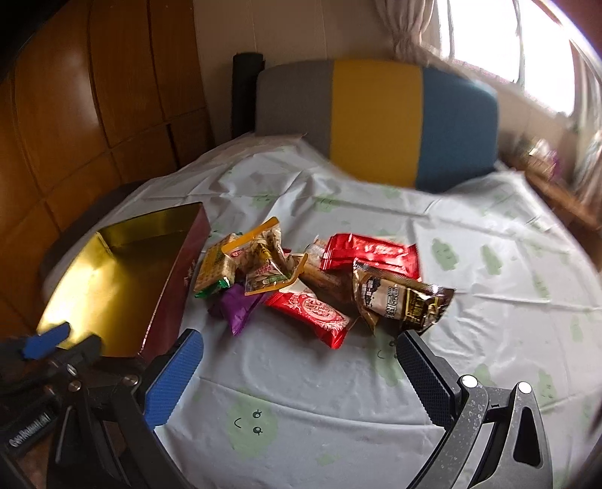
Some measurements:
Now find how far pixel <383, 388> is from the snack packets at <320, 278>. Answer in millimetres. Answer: 133
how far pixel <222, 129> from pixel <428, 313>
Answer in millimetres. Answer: 1586
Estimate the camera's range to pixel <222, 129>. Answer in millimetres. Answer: 1302
